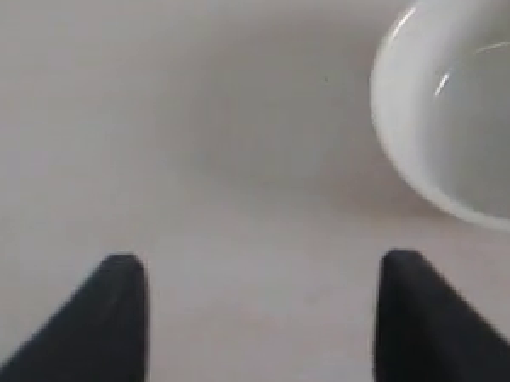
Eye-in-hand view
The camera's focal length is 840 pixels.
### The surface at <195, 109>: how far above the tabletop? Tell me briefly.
Its height is 0 mm.

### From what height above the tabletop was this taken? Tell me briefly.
It's 380 mm up.

